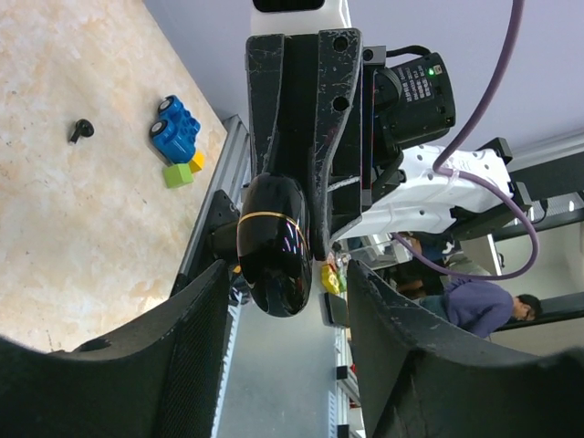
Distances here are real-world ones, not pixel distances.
Point (48, 276) is how far from point (104, 383)? Tell me briefly.
Looks like 33.1 cm.
Check whether the distance from the camera to point (582, 109) is below 100 cm. Answer yes or no.
Yes.
Camera distance of point (438, 362)? Tell me briefly.
Roughly 6.2 cm.
From this vantage point, how far off is point (104, 383)? Tell me briefly.
Depth: 4.7 cm.
Would you say point (48, 276) or point (293, 26) is farther from the camera? Tell me briefly.
Probably point (48, 276).
quick q: point (77, 18) under 87 cm from the cam? Answer yes or no.
Yes.
How far would I have to move to get from point (438, 362) to point (77, 18) in a straight line? Tell me briefly.
Looks like 52.3 cm.
